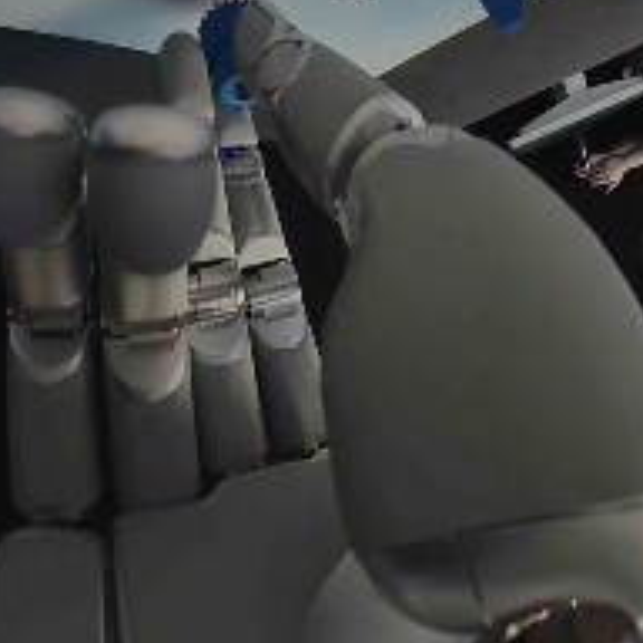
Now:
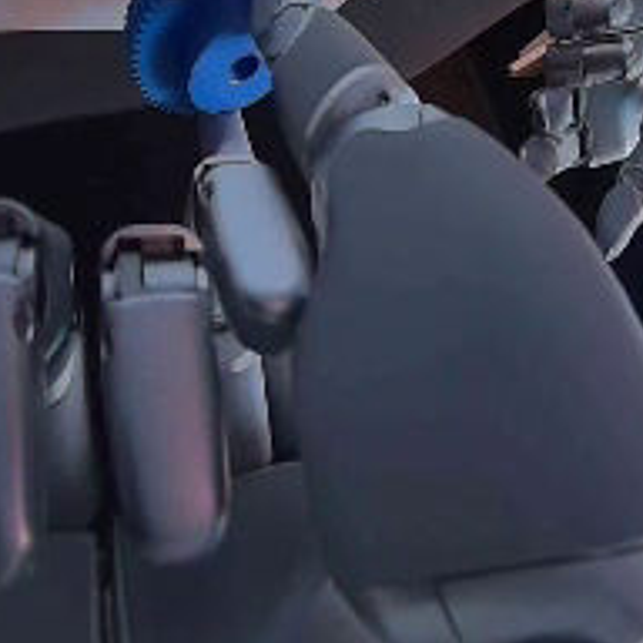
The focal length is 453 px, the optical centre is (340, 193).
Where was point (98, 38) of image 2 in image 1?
[128, 57]
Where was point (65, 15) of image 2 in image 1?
[87, 26]
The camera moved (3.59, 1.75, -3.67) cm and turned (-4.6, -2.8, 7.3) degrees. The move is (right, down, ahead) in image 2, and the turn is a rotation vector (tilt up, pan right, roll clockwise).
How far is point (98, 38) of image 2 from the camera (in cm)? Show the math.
Match in image 1: (128, 57)
Lens distortion: too large to triangulate
Depth by eye: about 19.8 cm
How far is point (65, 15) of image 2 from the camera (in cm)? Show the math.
Match in image 1: (87, 26)
Lens distortion: too large to triangulate
Depth by eye: about 16.1 cm
